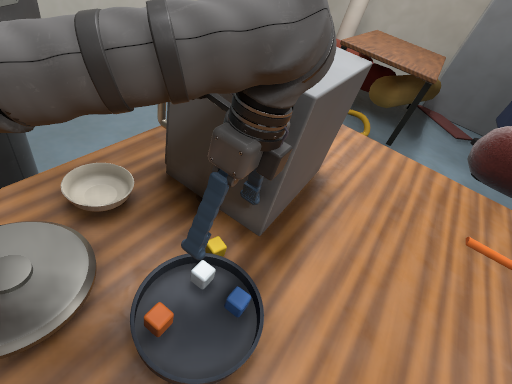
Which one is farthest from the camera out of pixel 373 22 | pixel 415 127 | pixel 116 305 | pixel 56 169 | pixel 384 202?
pixel 373 22

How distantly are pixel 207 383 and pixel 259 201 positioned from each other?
0.254 meters

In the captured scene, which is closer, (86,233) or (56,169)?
(86,233)

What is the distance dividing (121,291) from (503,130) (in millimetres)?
2890

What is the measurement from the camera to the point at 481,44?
12.231ft

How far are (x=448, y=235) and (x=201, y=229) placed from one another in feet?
2.063

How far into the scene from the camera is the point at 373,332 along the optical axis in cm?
45.1

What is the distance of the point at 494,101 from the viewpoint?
154.59 inches

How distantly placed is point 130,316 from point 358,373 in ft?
1.043

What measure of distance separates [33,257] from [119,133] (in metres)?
1.988

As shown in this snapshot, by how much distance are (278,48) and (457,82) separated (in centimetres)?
496.6

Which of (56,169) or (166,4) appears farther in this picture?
(56,169)

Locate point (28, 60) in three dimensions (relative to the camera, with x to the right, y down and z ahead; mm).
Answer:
(-153, -88, 192)

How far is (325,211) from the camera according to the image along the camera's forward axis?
0.635m

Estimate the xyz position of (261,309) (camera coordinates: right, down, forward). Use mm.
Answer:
(8, 167, 405)

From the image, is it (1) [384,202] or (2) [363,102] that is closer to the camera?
(1) [384,202]

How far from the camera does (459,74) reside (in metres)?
3.989

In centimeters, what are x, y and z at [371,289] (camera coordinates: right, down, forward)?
(20.6, 17.4, 51.1)

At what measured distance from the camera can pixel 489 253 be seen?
657 mm

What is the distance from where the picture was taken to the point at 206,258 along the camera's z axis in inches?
17.78

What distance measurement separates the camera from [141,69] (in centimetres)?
20.7

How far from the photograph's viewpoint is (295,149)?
40.4 cm

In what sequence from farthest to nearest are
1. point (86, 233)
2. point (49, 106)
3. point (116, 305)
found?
point (86, 233), point (116, 305), point (49, 106)
